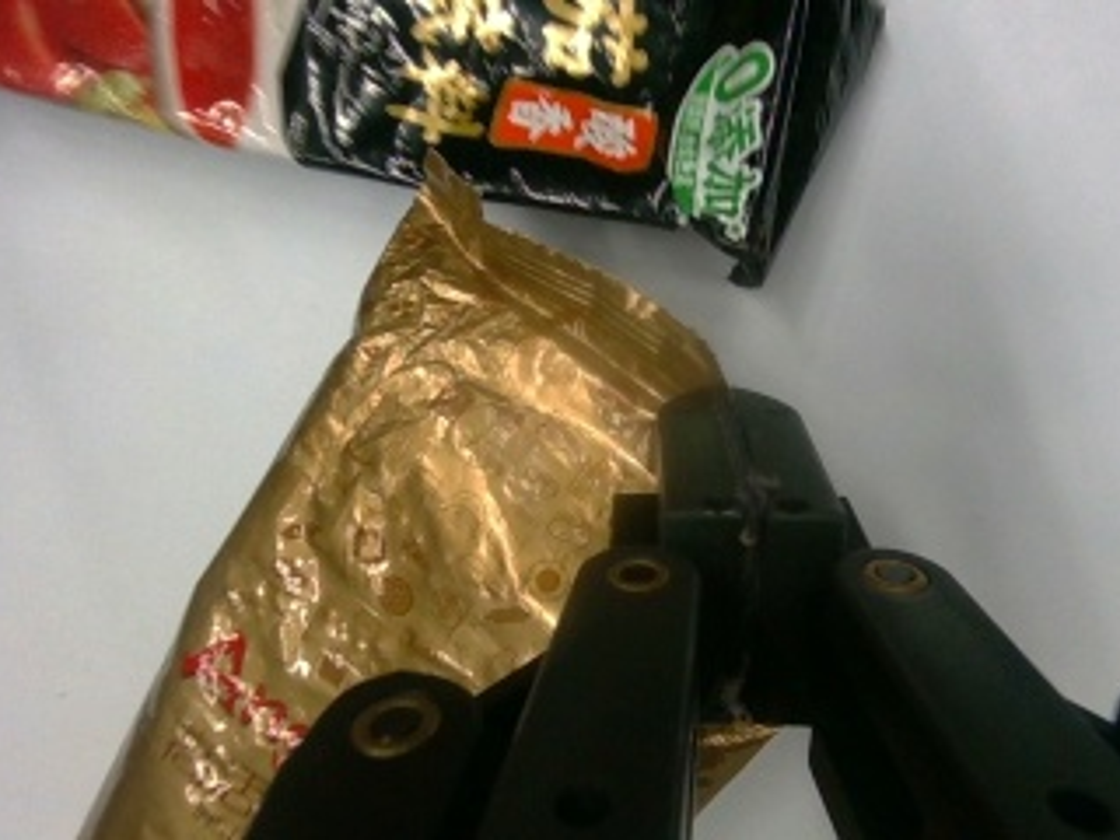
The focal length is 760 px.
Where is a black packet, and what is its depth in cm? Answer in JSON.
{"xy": [617, 110], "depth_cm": 15.5}
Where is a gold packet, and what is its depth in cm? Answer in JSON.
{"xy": [418, 533], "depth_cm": 10.4}
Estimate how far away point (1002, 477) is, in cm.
16.8
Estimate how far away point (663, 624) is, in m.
0.07
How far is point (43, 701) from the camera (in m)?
0.16
